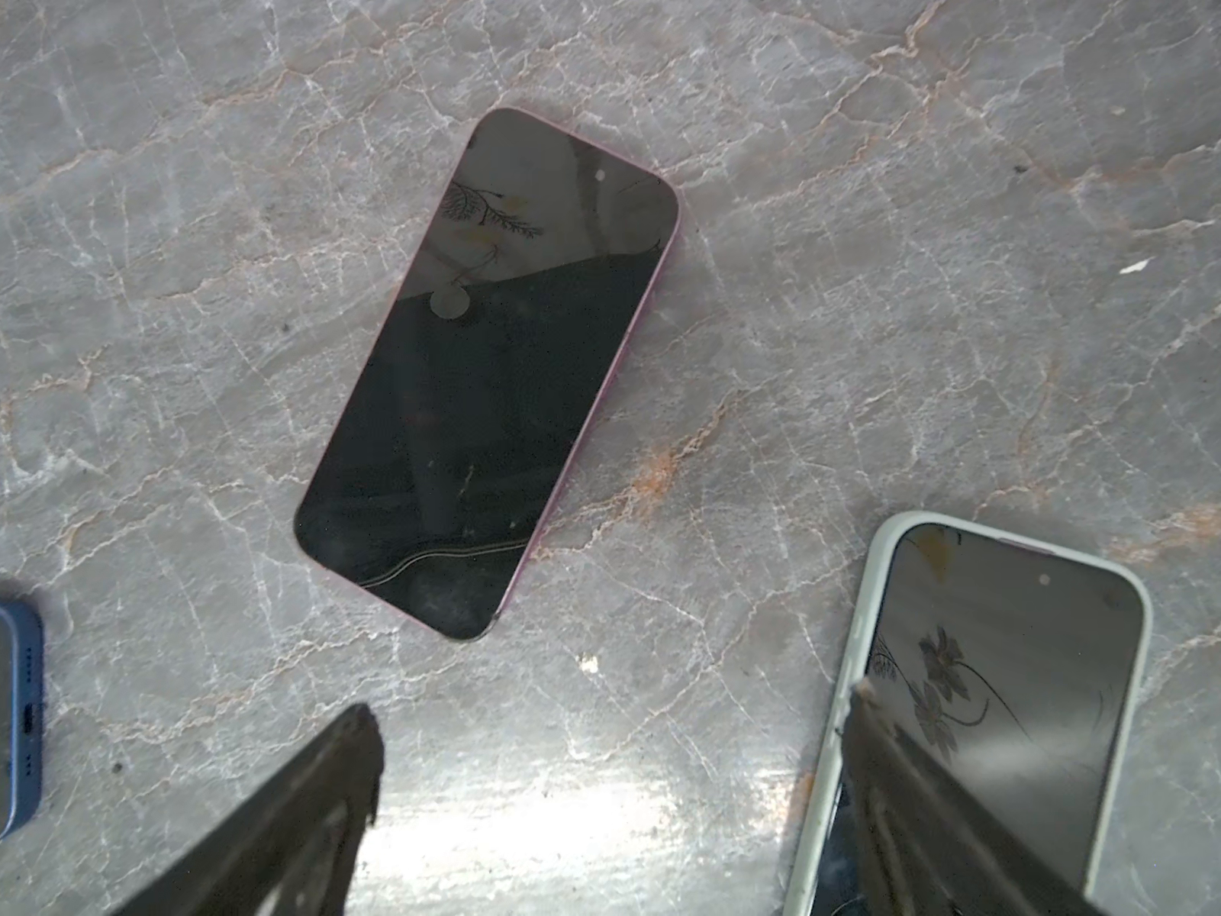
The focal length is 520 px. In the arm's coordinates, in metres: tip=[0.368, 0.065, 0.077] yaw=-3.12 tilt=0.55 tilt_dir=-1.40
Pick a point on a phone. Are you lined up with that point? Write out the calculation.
Phone: pixel (518, 303)
Spot straight below the gripper: (620, 630)
Error right in the picture ~ -0.030 m
Error up in the picture ~ 0.095 m
Picture right, in the arm's axes = (cos(yaw), sin(yaw)) = (cos(-3.12), sin(-3.12)) = (-1.000, -0.022)
Picture up, in the arm's axes = (-sin(yaw), cos(yaw)) = (0.022, -1.000)
Move = error right * picture right + error up * picture up = -0.030 * (-1.000, -0.022) + 0.095 * (0.022, -1.000) = (0.032, -0.094) m
New position = tip + move = (0.368, 0.065) + (0.032, -0.094) = (0.400, -0.029) m
Length of the move = sqrt(0.032**2 + (-0.094)**2) = 0.099 m
Lined up (within 0.02 m)? 0.099 >= 0.02, so no
